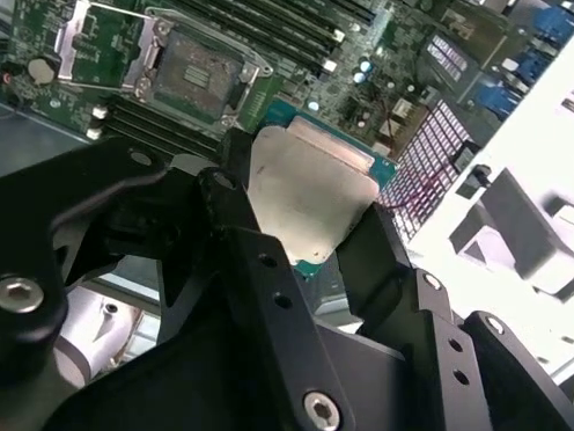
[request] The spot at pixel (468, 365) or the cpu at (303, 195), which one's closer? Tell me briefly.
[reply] The spot at pixel (468, 365) is the nearer one.
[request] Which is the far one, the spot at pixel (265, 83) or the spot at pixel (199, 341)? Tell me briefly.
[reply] The spot at pixel (265, 83).
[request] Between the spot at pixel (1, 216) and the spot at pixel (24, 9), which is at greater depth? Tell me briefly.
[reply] That would be the spot at pixel (24, 9).
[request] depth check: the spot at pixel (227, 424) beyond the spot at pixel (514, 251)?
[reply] nope
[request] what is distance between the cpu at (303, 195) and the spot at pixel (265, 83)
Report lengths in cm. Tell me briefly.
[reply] They're about 23 cm apart.
